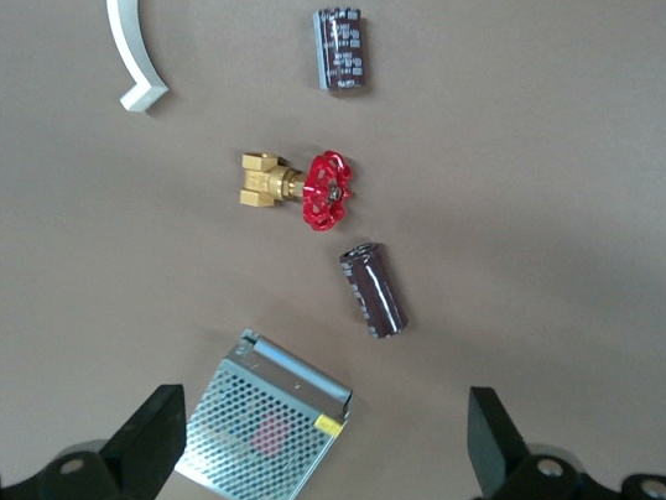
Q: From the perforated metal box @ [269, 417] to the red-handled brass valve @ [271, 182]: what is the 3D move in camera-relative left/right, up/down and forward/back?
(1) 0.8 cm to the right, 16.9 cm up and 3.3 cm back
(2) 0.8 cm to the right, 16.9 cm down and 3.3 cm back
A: (1)
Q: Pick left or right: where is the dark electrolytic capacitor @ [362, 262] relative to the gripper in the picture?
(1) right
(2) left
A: (1)
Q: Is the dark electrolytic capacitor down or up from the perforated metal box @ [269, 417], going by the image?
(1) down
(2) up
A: (2)
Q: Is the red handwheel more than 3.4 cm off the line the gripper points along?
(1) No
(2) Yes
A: (2)
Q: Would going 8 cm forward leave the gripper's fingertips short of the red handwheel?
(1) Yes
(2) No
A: (1)
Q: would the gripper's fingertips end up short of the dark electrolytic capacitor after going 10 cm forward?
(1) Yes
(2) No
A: (1)
